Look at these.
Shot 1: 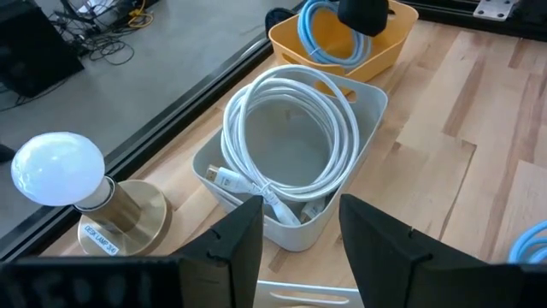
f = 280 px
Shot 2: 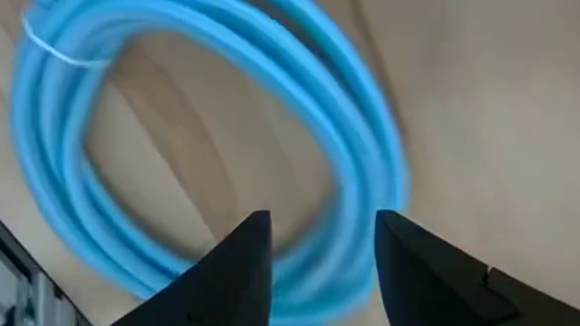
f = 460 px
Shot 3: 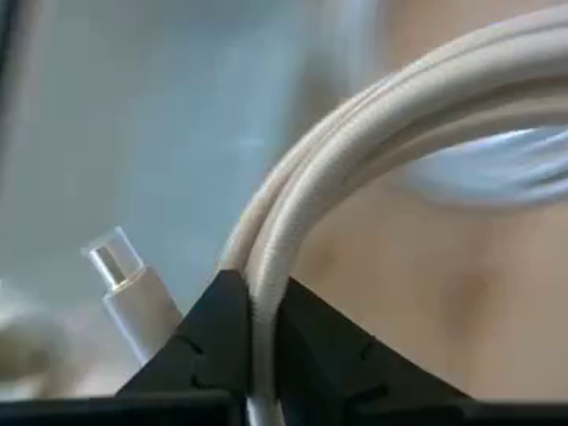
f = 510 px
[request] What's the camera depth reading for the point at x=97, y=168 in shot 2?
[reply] about 17.3 cm
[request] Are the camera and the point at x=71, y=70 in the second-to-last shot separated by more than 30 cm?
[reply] nope
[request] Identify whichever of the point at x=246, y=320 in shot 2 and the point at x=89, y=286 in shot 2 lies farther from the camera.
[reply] the point at x=89, y=286 in shot 2
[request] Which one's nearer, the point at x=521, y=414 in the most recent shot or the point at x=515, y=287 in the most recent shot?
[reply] the point at x=521, y=414 in the most recent shot
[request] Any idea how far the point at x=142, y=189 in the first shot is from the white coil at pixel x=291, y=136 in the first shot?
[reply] about 20.4 cm
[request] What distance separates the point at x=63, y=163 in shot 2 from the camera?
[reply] about 15.8 cm
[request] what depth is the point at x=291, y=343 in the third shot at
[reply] about 8.3 cm
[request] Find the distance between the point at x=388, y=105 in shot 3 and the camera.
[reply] about 9.1 cm
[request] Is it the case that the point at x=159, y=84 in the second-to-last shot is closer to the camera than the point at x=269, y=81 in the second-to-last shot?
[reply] nope
